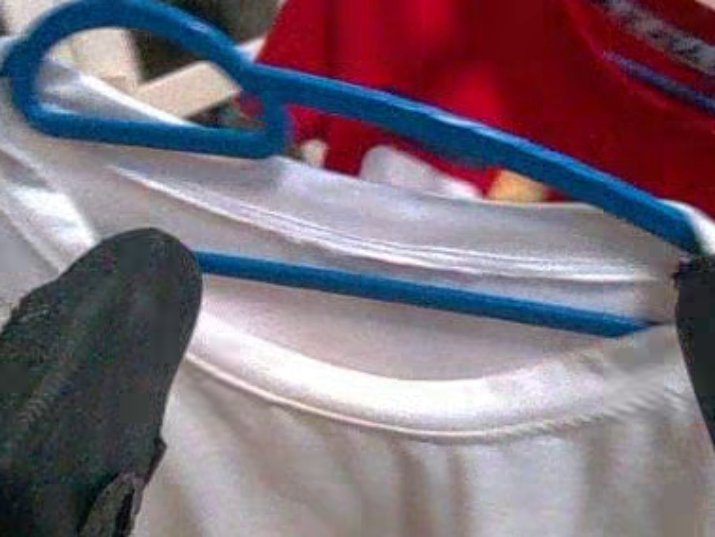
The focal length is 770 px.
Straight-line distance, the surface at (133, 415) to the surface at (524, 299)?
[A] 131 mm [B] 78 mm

A

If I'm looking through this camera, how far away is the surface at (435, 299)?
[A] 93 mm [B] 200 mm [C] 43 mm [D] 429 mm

B

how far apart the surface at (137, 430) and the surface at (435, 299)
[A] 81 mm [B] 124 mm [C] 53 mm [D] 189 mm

B

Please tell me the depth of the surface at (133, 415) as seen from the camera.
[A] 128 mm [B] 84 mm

B

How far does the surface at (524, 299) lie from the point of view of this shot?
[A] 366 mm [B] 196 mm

B

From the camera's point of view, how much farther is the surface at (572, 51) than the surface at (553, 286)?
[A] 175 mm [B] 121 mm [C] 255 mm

B

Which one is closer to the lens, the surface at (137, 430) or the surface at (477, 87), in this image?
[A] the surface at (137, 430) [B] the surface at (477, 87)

A

